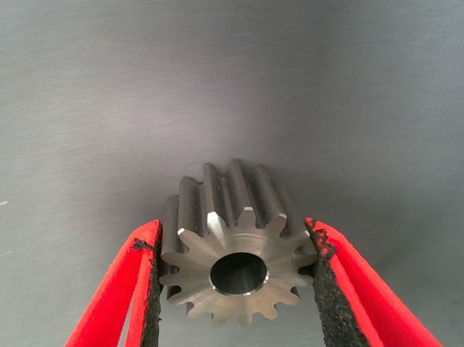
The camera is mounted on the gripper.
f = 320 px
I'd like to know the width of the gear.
around 39mm
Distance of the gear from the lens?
around 89mm
